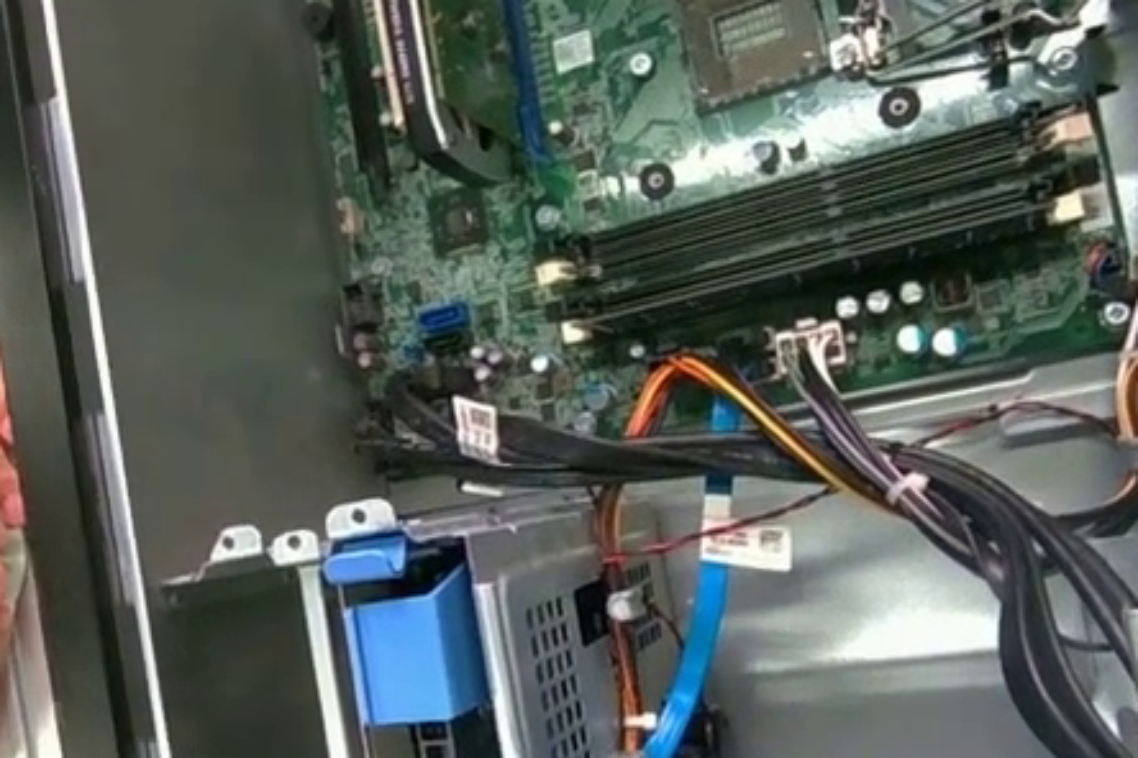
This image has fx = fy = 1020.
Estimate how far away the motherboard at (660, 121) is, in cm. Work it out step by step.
True span ≈ 24.8 cm
Opposite edges: (332, 149), (1093, 85)
Span in pixels = √((1093 - 332)² + (149 - 85)²) = 764 px
Depth = focal length × true span / span in pixels = 1020 × 24.8 / 764 = 33.1 cm
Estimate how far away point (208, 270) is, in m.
0.29
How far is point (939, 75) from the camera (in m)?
0.29
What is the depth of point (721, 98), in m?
0.32
